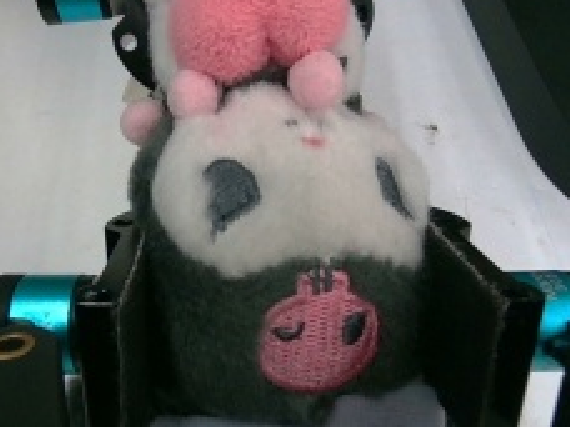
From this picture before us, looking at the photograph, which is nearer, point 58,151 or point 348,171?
point 348,171

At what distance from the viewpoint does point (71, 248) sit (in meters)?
0.23

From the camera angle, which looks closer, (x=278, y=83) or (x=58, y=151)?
(x=278, y=83)

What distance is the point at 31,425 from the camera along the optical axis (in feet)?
0.17

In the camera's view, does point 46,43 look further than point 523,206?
Yes

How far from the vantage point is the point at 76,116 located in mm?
269

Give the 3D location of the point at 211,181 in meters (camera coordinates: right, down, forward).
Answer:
(-0.009, -0.004, 0.068)

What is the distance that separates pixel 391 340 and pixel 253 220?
24 millimetres

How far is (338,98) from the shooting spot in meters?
0.08

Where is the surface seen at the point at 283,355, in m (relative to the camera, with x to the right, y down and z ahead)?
(0.000, 0.017, 0.065)

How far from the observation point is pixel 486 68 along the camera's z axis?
31.0cm

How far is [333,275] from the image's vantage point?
0.216 feet

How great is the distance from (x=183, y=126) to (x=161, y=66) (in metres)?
0.01

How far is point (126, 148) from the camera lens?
26.2 cm

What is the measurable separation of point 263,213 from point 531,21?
31.8 cm

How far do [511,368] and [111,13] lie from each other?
92 mm

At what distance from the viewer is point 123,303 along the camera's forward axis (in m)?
0.06
